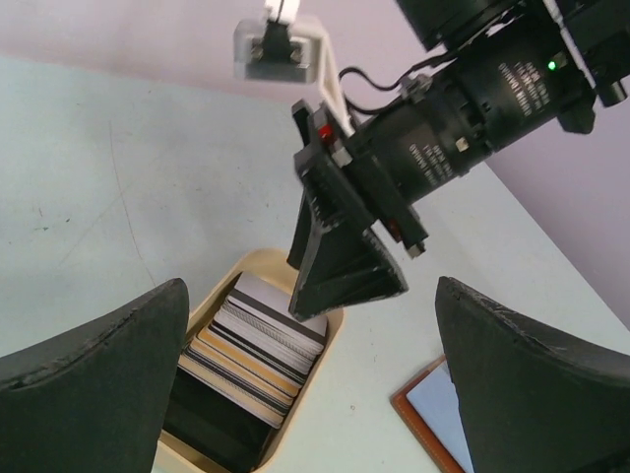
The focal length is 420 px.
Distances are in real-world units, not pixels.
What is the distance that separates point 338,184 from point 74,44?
1.414ft

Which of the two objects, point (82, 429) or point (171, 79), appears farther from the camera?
point (171, 79)

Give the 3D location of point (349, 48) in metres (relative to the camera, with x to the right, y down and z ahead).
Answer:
(0.052, -0.277, 0.623)

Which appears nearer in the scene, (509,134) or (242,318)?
(509,134)

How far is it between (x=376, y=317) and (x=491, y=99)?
0.272 m

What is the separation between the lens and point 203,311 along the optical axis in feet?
1.047

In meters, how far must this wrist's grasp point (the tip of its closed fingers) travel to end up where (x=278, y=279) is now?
0.251

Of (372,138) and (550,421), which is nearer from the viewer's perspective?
(550,421)

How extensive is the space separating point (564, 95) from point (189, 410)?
0.946 ft

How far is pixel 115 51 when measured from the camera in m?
0.499

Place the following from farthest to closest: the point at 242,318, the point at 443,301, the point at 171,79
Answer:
the point at 171,79, the point at 242,318, the point at 443,301

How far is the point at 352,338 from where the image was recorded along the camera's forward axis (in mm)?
404

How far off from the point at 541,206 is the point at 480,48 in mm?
683

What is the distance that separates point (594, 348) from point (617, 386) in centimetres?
3.0

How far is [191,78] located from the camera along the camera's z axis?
22.15 inches

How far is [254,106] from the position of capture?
607 millimetres

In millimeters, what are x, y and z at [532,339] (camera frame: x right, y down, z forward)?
(46, 22, 89)

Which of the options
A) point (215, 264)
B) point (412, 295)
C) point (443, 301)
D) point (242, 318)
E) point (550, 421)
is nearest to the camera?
point (550, 421)

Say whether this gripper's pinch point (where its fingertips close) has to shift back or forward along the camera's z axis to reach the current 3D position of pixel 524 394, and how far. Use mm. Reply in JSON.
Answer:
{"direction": "back", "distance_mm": 62}

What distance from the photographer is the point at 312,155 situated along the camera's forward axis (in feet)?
0.680

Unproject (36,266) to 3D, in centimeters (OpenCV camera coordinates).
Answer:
(-21.3, 2.3, 32.2)

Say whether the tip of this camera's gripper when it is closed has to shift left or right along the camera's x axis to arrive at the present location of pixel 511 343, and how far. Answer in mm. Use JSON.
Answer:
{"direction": "right", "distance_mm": 44}

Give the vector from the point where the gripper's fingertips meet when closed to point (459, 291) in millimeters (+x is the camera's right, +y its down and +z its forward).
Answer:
(45, -2, -21)

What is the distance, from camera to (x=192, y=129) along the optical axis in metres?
0.513

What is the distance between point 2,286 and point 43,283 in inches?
0.99

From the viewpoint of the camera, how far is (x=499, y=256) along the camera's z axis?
2.019 ft

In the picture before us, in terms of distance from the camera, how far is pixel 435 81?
22.3 cm
